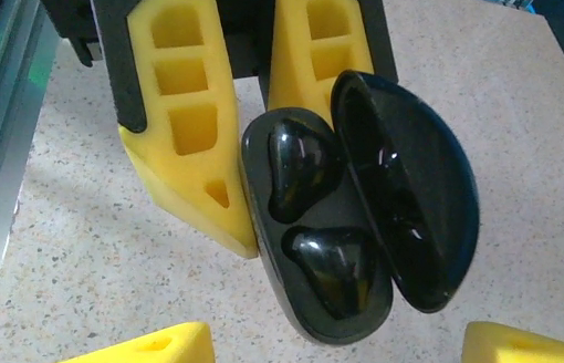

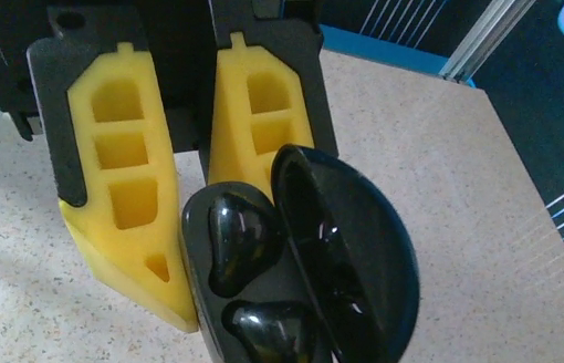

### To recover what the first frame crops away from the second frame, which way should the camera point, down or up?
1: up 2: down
1: up

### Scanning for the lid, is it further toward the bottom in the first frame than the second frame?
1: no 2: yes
1: no

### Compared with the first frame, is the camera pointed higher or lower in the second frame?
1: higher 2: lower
1: higher

